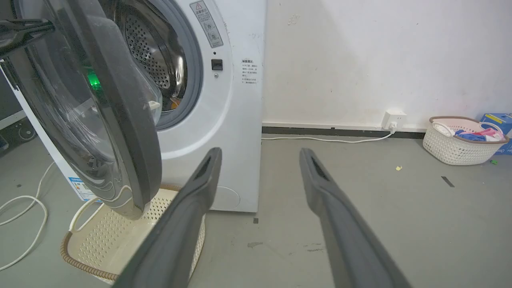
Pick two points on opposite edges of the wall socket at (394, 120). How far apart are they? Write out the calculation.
Physical size ≈ 10.5 cm
Opposite edges: (383, 117), (403, 123)
Size in the image = √((403 - 383)² + (123 - 117)²) = 21 px
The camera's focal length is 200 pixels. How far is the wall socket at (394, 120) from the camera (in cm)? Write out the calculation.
Distance from the camera = focal length · physical size / size in the image = 200 · 10.5 / 21 = 100.0 cm
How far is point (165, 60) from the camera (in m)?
0.762
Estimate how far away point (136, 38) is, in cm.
72.7
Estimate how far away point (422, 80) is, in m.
0.887
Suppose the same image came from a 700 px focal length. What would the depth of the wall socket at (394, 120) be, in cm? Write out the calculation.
Distance from the camera = focal length · physical size / size in the image = 700 · 10.5 / 21 = 350.0 cm
